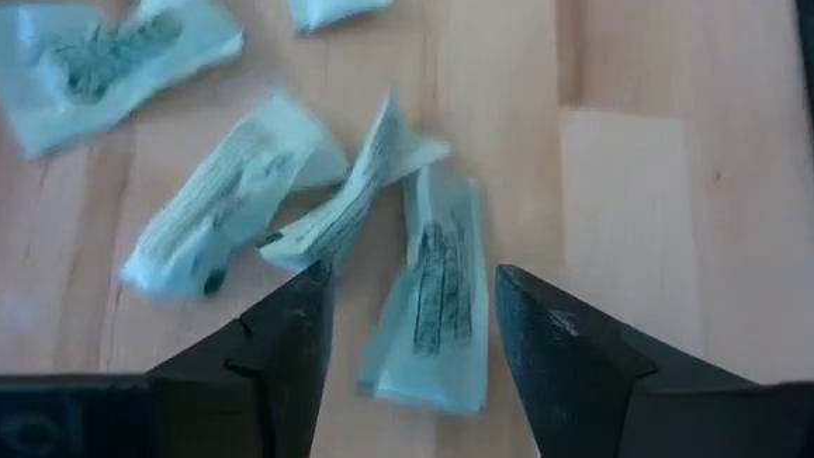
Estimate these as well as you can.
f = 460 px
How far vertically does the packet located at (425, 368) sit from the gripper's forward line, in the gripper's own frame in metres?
Nudge it 0.025 m down.
